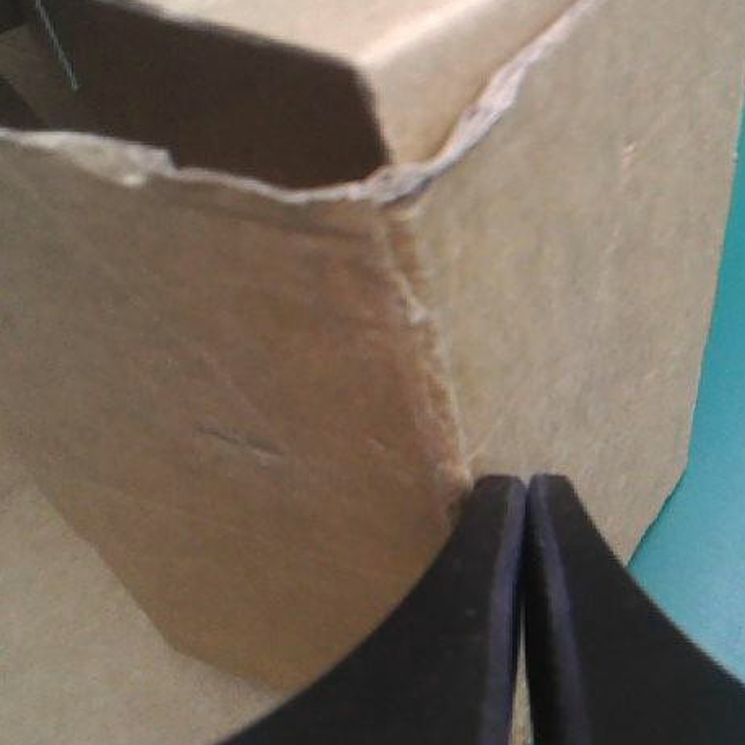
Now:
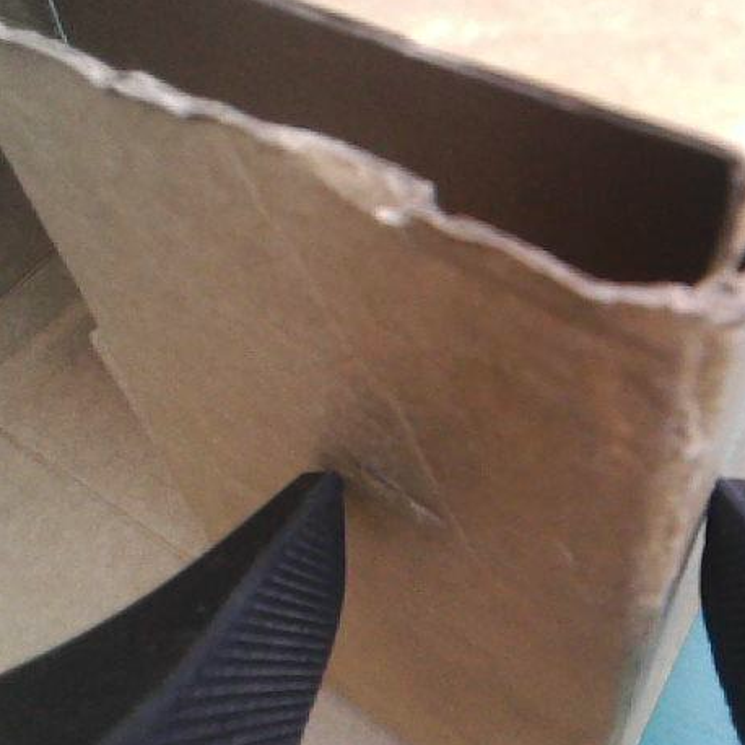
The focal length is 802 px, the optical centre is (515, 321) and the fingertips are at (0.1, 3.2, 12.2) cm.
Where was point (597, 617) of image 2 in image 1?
[420, 496]
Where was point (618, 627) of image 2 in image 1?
[437, 498]
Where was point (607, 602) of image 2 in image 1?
[421, 479]
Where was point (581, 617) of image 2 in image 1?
[410, 503]
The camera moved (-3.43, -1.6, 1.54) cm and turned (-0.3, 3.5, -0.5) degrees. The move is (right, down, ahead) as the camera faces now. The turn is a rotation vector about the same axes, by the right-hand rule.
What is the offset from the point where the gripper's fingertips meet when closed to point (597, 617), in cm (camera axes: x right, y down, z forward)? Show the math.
Same point in image 1: (420, 496)
Lens distortion: small
Corrected for the turn = (420, 496) rotated by (0.3, -3.5, 0.5) degrees = (369, 492)
Disparity in x = 369 − 597 = -228 px
Pixels from centre = 369 − 515 = -146 px
Depth = (focal length × move right − pixels from centre × move ahead) / disparity = (802 × (-3.43) − (-146) × 1.54) / (-228) = (-2750.86 − (-224.84)) / (-228) = -2526.02 / (-228) = 11.1 cm
Right of the camera = (x − centre x) × depth / focal length = (597 − 515) × 11.1 / 802 = 1.1 cm
Down from the camera = (y − centre y) × depth / focal length = (617 − 321) × 11.1 / 802 = 4.1 cm
From the fingertips = (right, down, depth) − fingertips = (1.1, 4.1, 11.1) − (0.1, 3.2, 12.2) = (1.0, 0.9, -1.1) cm
Would the fingertips close on that exact spot? yes
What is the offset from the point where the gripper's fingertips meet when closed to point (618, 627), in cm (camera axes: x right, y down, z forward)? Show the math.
Same point in image 1: (437, 498)
Lens distortion: small
Corrected for the turn = (437, 498) rotated by (0.3, -3.5, 0.5) degrees = (386, 494)
Disparity in x = 386 − 618 = -232 px
Pixels from centre = 386 − 515 = -129 px
Depth = (focal length × move right − pixels from centre × move ahead) / disparity = (802 × (-3.43) − (-129) × 1.54) / (-232) = (-2750.86 − (-198.66)) / (-232) = -2552.2 / (-232) = 11.0 cm
Right of the camera = (x − centre x) × depth / focal length = (618 − 515) × 11.0 / 802 = 1.4 cm
Down from the camera = (y − centre y) × depth / focal length = (627 − 321) × 11.0 / 802 = 4.2 cm
From the fingertips = (right, down, depth) − fingertips = (1.4, 4.2, 11.0) − (0.1, 3.2, 12.2) = (1.3, 1.0, -1.2) cm
Would the fingertips close on that exact spot? yes
